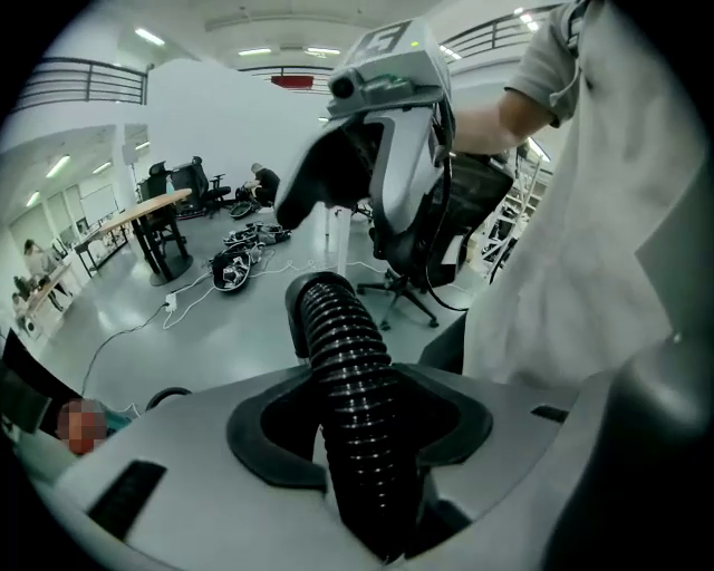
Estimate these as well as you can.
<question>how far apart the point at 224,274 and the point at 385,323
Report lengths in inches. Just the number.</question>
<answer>51.8</answer>
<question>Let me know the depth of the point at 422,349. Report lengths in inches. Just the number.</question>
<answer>41.1</answer>
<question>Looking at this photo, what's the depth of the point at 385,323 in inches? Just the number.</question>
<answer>44.5</answer>
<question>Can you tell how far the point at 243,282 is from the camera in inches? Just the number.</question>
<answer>52.6</answer>
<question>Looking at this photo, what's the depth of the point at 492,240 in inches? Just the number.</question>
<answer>77.7</answer>
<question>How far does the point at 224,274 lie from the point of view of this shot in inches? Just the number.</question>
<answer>45.8</answer>
